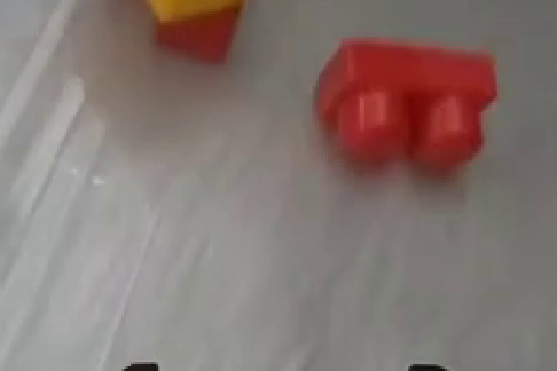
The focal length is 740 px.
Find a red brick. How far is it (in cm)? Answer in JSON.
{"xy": [409, 92], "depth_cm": 27.9}
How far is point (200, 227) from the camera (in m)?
0.271
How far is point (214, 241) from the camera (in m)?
0.270
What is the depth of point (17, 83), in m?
0.280
